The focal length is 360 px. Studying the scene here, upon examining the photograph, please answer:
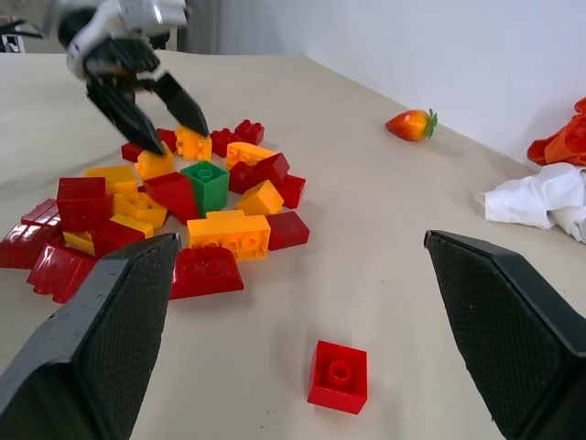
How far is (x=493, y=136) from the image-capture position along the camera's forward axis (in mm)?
636

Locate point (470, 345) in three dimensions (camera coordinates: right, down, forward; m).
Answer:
(0.041, 0.029, 0.080)

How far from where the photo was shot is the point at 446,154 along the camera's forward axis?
0.578 m

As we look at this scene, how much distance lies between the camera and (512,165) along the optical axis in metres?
0.600

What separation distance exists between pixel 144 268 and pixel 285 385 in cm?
17.0

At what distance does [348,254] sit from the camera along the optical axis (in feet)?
1.080

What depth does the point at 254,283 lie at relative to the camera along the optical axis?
0.922 feet

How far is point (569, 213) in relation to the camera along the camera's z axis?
1.381 ft

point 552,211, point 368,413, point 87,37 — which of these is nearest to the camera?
point 368,413

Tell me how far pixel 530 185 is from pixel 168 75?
1.382ft

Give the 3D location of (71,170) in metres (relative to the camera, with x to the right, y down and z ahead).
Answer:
(-0.213, -0.047, 0.352)

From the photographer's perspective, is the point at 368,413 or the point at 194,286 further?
the point at 194,286

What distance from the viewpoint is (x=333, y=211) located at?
383mm

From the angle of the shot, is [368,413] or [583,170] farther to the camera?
[583,170]

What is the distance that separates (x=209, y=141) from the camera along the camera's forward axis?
396 millimetres

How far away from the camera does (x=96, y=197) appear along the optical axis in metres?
0.254

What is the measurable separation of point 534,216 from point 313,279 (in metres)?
0.304

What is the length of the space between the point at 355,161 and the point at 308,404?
1.128ft

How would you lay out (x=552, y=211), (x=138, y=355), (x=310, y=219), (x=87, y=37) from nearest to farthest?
1. (x=138, y=355)
2. (x=87, y=37)
3. (x=310, y=219)
4. (x=552, y=211)

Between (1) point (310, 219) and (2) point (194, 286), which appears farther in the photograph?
(1) point (310, 219)

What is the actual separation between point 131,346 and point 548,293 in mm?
81

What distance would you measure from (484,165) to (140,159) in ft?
1.659

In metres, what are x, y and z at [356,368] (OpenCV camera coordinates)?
(0.041, 0.089, 0.212)
